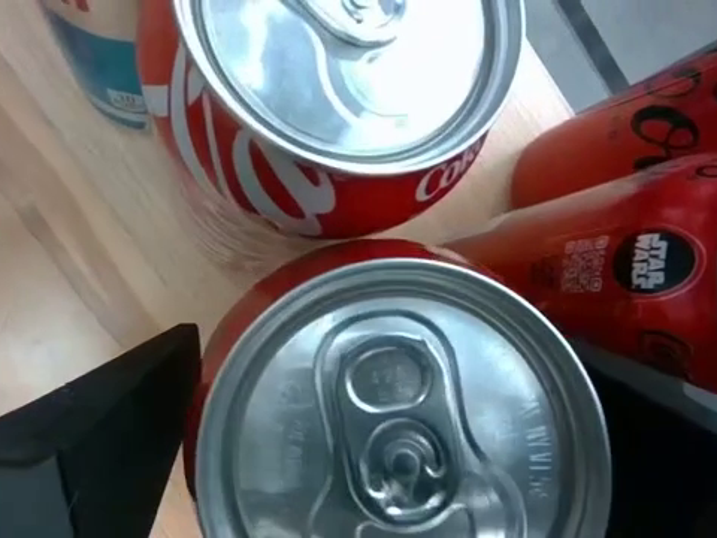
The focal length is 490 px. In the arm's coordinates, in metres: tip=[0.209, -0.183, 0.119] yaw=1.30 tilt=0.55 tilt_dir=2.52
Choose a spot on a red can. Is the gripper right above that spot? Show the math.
Red can: pixel (402, 401)
Going straight down, the gripper lands at: (367, 348)
Offset right in the image ≈ -0.007 m, after correcting for the viewing angle (in raw pixels, the point is right of the landing spot)
Offset up in the image ≈ -0.006 m
Image right, in the arm's axes = (cos(yaw), sin(yaw)) = (cos(1.30), sin(1.30)) = (0.267, 0.964)
Image up, in the arm's axes = (-sin(yaw), cos(yaw)) = (-0.964, 0.267)
Move = offset right × image right + offset up × image up = -0.007 × (0.267, 0.964) + (-0.006) × (-0.964, 0.267) = (0.004, -0.008) m
New position = tip + move = (0.209, -0.183) + (0.004, -0.008) = (0.213, -0.191) m
Distance to move = √(0.004² + (-0.008)²) = 0.009 m
Lined up (within 0.02 m)? 0.009 < 0.02, so yes
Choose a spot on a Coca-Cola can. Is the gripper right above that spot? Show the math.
Coca-Cola can: pixel (339, 105)
Going straight down, the gripper lands at: (367, 348)
Offset right in the image ≈ -0.018 m
Offset up in the image ≈ 0.032 m
Image right, in the arm's axes = (cos(yaw), sin(yaw)) = (cos(1.30), sin(1.30)) = (0.267, 0.964)
Image up, in the arm's axes = (-sin(yaw), cos(yaw)) = (-0.964, 0.267)
Move = offset right × image right + offset up × image up = -0.018 × (0.267, 0.964) + 0.032 × (-0.964, 0.267) = (-0.036, -0.009) m
New position = tip + move = (0.209, -0.183) + (-0.036, -0.009) = (0.173, -0.192) m
Distance to move = √((-0.036)² + (-0.009)²) = 0.037 m
Lined up (within 0.02 m)? 0.037 ≥ 0.02, so no
